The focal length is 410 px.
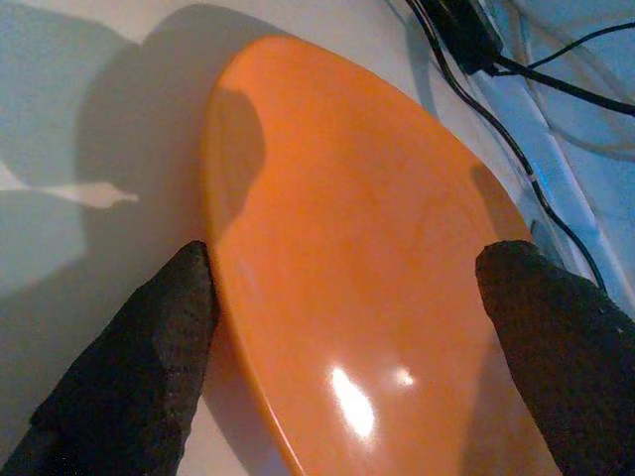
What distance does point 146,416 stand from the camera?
0.200 feet

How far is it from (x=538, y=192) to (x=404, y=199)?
0.917ft

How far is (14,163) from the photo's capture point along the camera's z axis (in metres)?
0.089

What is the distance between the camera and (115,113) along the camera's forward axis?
0.110 metres

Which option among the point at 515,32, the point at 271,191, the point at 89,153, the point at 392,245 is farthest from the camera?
the point at 515,32

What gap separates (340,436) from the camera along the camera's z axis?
108 mm

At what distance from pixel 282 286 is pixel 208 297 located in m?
0.031

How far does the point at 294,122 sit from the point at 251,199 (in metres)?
0.044

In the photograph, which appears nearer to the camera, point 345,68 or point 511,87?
point 345,68

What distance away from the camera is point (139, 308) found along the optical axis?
7.1 centimetres

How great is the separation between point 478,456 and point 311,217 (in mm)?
105

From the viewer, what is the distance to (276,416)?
0.089 m

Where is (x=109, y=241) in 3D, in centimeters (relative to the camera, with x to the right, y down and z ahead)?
(-5.1, -0.1, 9.7)

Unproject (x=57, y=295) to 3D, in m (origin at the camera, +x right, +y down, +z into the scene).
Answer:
(-0.057, 0.011, 0.086)

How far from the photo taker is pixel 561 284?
0.075m

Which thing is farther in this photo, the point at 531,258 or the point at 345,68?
the point at 345,68

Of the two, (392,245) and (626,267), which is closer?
(392,245)

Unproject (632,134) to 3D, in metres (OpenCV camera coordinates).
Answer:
(0.303, -0.107, 0.381)

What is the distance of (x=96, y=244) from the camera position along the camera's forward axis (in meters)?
0.095

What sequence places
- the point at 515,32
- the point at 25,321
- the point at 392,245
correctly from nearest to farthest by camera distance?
the point at 25,321 → the point at 392,245 → the point at 515,32

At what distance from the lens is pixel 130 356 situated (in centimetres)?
6.3

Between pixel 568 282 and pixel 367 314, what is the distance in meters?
0.074

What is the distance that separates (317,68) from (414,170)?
76 mm
